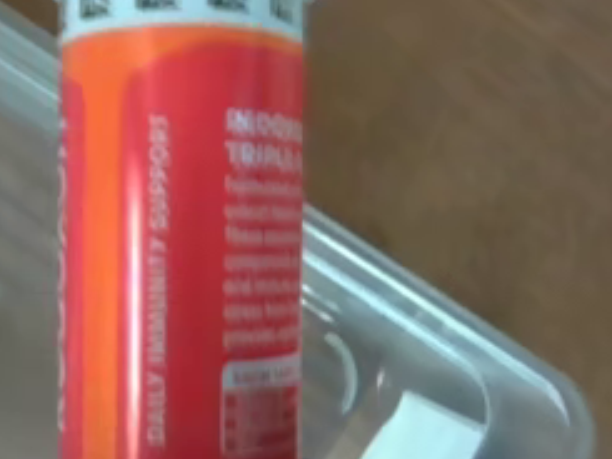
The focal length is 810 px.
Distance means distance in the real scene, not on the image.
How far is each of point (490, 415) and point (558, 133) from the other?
0.384ft

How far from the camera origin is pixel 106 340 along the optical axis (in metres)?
0.077

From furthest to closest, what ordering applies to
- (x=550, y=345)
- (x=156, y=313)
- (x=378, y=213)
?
(x=550, y=345), (x=378, y=213), (x=156, y=313)

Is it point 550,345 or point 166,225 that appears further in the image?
point 550,345

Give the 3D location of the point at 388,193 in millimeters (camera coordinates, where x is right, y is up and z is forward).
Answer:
(30, 14, 329)

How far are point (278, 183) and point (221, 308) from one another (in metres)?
0.014

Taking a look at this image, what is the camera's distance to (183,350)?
0.076 meters

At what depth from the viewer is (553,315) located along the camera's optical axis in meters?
0.356

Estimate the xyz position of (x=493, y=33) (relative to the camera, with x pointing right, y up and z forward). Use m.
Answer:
(0.072, 0.078, 0.344)

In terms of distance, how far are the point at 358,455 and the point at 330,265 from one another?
2.97 inches

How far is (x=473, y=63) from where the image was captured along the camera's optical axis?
34.1cm

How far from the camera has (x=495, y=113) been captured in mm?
345

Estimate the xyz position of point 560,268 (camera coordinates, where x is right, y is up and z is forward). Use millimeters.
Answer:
(100, -16, 357)

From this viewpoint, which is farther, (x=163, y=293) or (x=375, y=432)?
(x=375, y=432)

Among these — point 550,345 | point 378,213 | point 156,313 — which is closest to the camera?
point 156,313

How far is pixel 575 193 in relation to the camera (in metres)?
0.358

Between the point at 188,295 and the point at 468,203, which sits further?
the point at 468,203

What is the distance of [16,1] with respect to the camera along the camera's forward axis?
0.906 ft

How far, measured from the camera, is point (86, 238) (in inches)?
3.10

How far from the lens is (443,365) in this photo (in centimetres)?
33.9

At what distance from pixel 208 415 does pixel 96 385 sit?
1.2 cm

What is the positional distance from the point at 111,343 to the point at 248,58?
31 mm

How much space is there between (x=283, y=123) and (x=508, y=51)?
282 mm
